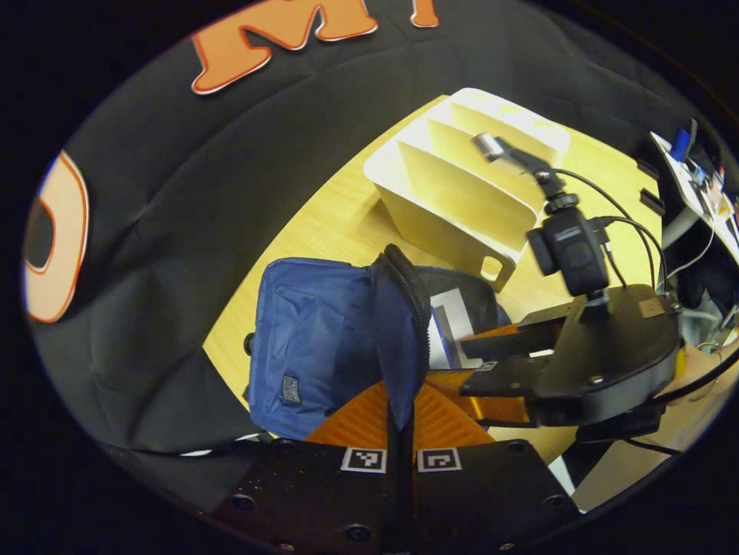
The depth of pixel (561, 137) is 28cm.
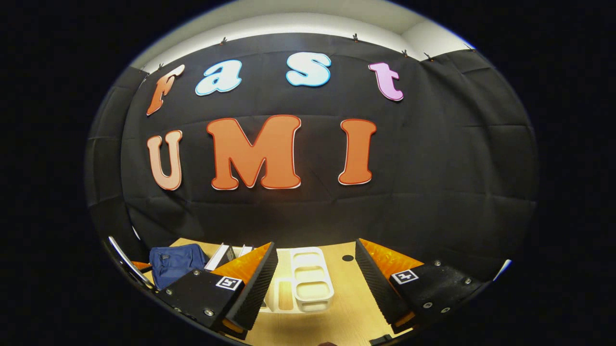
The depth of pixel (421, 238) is 72cm.
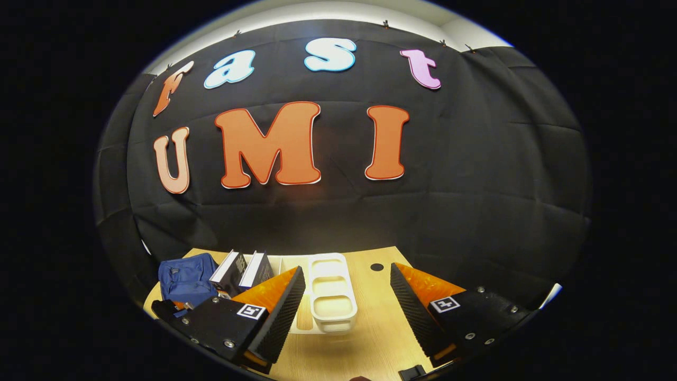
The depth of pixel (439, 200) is 75cm.
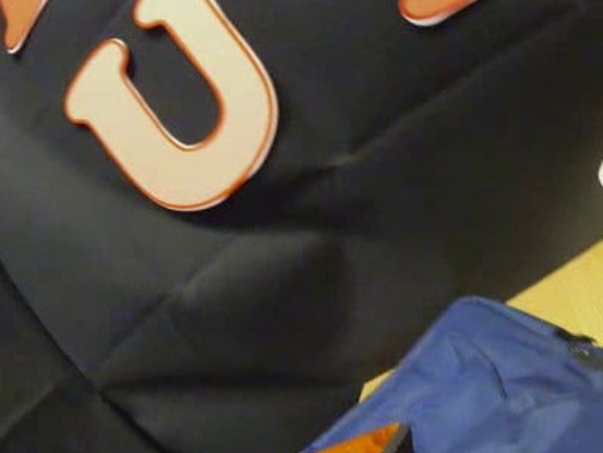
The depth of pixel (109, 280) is 72cm.
